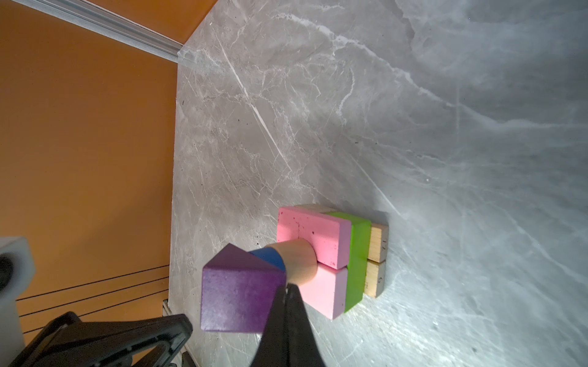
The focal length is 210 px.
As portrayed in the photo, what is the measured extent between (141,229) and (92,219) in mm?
110

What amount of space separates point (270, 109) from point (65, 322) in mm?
272

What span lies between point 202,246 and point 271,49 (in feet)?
1.225

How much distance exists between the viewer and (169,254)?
2.128 feet

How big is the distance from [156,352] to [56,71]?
0.649 meters

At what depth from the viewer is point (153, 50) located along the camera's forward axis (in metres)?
0.588

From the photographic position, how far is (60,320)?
0.520 ft

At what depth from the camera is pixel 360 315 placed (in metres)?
0.181

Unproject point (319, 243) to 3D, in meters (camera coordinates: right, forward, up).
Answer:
(0.022, 0.143, -0.042)

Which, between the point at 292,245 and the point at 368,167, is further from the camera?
the point at 368,167

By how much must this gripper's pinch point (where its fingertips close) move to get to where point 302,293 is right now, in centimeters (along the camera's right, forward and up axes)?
(1.2, 5.7, -2.9)

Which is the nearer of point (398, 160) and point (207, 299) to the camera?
point (207, 299)

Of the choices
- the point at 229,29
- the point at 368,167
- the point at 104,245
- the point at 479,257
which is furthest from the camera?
the point at 104,245

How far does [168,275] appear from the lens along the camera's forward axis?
0.651 metres

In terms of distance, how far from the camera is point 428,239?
14.6cm

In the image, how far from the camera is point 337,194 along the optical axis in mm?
201

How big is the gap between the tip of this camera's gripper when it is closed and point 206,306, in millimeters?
40

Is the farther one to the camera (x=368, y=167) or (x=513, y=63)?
(x=368, y=167)

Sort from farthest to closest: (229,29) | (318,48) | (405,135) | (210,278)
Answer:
(229,29), (318,48), (405,135), (210,278)

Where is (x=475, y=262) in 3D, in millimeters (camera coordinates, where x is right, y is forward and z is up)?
(118, 129, -50)

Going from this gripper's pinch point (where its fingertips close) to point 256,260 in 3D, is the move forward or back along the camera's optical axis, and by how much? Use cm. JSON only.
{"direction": "forward", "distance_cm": 1.9}

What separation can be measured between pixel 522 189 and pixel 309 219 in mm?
123

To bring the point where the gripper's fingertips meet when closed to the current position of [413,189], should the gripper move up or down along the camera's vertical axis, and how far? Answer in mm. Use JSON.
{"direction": "up", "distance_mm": 43}

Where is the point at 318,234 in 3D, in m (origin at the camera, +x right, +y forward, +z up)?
(0.021, 0.144, -0.037)

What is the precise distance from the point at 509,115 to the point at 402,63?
0.253 feet

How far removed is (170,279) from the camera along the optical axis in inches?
23.52

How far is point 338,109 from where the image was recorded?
0.671 ft
